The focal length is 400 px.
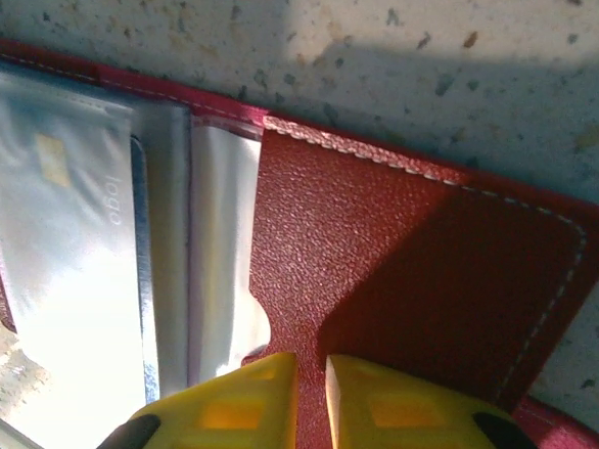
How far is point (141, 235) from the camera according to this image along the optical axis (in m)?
0.087

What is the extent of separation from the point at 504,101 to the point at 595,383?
52 mm

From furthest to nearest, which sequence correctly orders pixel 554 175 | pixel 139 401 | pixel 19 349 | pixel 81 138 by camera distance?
pixel 19 349, pixel 139 401, pixel 81 138, pixel 554 175

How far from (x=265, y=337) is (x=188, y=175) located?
0.041 m

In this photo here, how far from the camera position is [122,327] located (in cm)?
10.5

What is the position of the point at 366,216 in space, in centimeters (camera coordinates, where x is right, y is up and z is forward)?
(1.2, 0.1, 7.1)

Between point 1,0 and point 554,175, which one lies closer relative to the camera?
point 554,175

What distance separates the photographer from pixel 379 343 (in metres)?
0.080

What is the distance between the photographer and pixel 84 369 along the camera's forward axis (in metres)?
0.125

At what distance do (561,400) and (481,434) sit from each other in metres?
0.028

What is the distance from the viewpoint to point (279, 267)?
84 mm

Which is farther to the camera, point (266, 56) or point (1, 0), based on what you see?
point (1, 0)

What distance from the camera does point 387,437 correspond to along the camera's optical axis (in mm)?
57

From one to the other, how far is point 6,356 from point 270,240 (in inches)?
6.78

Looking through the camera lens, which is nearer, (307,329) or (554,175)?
(554,175)

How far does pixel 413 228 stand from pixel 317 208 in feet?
0.059

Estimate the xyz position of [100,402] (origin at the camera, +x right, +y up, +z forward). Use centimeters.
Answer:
(-7.8, -7.0, 15.7)

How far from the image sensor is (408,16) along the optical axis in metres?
0.060

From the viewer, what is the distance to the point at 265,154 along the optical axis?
0.248 feet

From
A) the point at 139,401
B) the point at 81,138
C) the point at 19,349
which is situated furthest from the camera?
the point at 19,349

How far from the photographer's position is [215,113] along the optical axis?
0.078 m

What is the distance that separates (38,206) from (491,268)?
10.3 cm

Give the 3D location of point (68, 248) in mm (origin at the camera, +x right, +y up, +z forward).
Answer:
(-58, -6, 101)
